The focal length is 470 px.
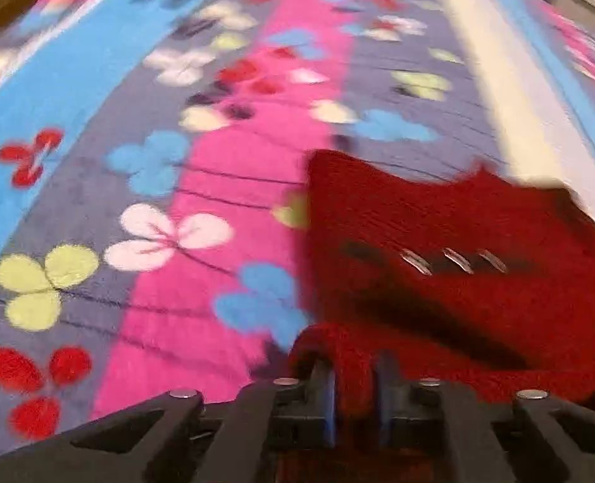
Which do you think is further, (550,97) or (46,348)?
(550,97)

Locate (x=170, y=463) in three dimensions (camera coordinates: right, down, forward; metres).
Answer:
(-0.023, 0.039, 0.074)

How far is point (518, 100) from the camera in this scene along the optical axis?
64.6 centimetres

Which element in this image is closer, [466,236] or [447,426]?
[447,426]

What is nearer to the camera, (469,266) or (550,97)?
(469,266)

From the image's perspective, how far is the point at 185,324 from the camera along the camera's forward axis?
0.276 meters

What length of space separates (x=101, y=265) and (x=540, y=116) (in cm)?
64.4

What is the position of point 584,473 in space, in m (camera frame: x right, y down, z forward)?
(0.043, 0.036, 0.056)

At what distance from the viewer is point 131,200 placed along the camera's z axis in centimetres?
32.6

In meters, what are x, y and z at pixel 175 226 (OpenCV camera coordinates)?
(-0.086, -0.010, 0.322)

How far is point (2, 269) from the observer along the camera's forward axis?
0.259m

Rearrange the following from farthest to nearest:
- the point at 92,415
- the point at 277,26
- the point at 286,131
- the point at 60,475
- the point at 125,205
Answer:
the point at 277,26 > the point at 286,131 > the point at 125,205 > the point at 92,415 > the point at 60,475

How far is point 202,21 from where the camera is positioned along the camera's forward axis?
529 millimetres

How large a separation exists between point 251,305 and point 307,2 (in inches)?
21.22

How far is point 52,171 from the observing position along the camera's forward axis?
320mm

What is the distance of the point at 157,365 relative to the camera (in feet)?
0.832

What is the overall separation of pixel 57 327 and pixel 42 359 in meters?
0.023

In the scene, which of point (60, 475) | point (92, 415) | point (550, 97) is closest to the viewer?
point (60, 475)

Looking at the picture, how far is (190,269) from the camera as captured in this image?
30.3cm

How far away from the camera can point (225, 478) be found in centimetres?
6.5

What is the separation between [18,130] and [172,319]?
0.219 meters

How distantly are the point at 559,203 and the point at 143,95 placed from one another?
0.417 meters

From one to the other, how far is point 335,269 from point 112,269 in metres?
0.145
